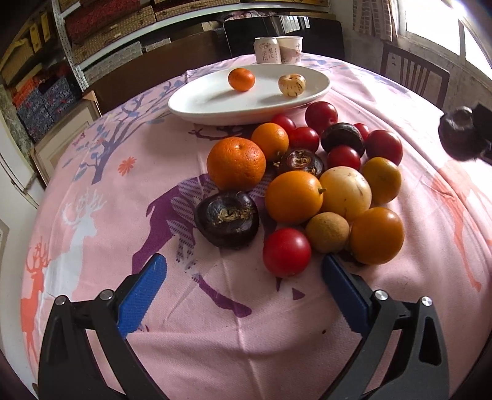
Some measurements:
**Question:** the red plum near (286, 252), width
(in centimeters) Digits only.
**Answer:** 2.8

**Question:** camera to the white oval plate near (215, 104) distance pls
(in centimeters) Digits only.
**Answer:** 26.8

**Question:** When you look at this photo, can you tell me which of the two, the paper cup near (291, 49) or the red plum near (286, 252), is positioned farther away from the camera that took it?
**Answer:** paper cup

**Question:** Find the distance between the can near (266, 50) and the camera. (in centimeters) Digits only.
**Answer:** 34.3

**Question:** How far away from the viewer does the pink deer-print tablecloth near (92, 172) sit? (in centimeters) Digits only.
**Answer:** 23.8

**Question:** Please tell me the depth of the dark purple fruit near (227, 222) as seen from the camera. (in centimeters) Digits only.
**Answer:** 12.3

